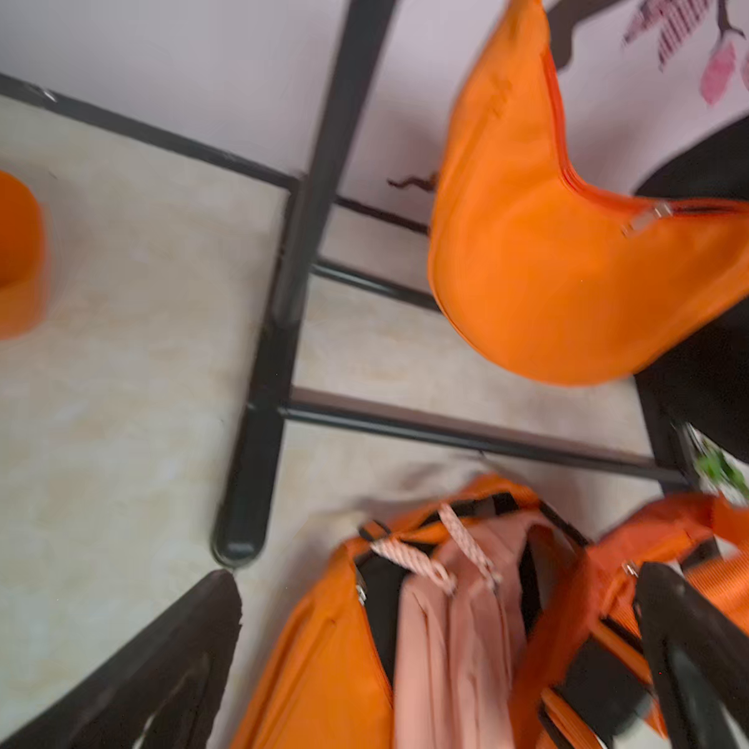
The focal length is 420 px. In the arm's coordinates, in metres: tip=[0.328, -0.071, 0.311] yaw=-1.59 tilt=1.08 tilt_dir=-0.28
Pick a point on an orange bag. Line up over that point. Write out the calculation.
Orange bag: at (575, 276)
Where the gripper would land: (265, 621)
Gap right in the image ≈ 0.148 m
Gap up in the image ≈ 0.201 m
Image right, in the arm's axes = (cos(yaw), sin(yaw)) = (cos(-1.59), sin(-1.59)) = (-0.019, -1.000)
Image up, in the arm's axes = (-sin(yaw), cos(yaw)) = (1.000, -0.019)
Move = gap right * image right + gap up * image up = 0.148 * (-0.019, -1.000) + 0.201 * (1.000, -0.019) = (0.198, -0.152) m
Goal = tip + move = (0.328, -0.071) + (0.198, -0.152) = (0.526, -0.223) m
Distance to move = sqrt(0.198^2 + (-0.152)^2) = 0.250 m
Lined up already (within 0.02 m)? 0.250 >= 0.02, so no
